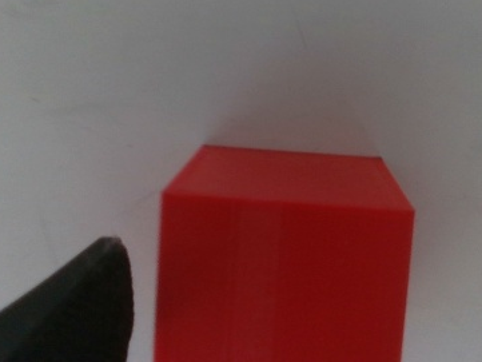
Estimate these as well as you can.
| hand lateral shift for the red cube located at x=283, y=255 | 6 millimetres left |
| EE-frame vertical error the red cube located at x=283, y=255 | 6 millimetres up |
